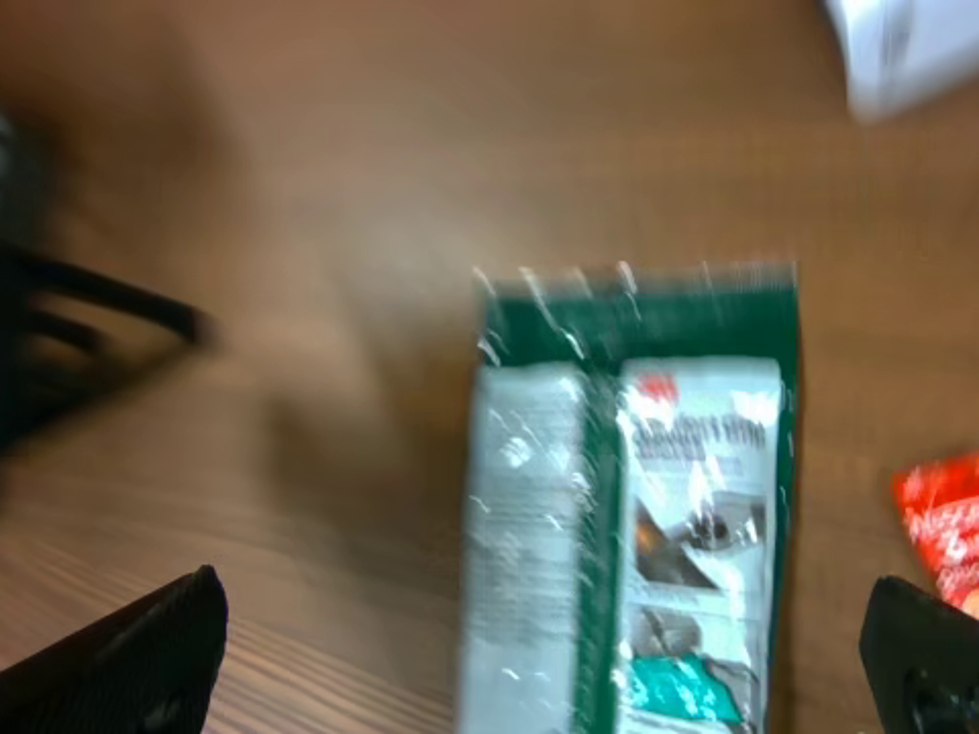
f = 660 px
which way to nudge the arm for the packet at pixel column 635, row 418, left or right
Right.
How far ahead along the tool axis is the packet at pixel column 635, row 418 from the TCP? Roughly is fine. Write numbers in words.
Seventeen centimetres.
